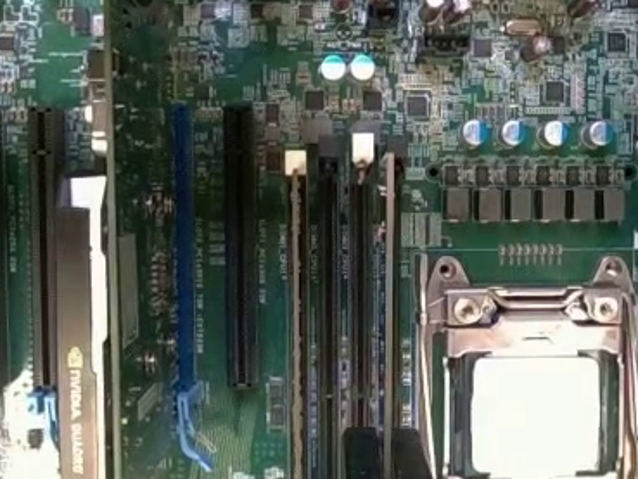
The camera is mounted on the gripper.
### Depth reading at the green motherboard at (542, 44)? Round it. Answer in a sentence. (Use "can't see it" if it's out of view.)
The green motherboard at (542, 44) sits 21 cm from the camera.

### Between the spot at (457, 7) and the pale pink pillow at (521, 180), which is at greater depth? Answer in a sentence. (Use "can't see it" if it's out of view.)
can't see it

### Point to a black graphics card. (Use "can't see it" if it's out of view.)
(82, 374)

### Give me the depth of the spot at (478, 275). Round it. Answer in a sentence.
Relative to the camera, the spot at (478, 275) sits at a depth of 23 cm.

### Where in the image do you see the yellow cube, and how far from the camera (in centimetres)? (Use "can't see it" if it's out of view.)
can't see it

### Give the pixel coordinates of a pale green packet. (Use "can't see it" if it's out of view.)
can't see it

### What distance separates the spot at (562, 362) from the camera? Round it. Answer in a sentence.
Looking through the camera, the spot at (562, 362) is about 22 cm away.

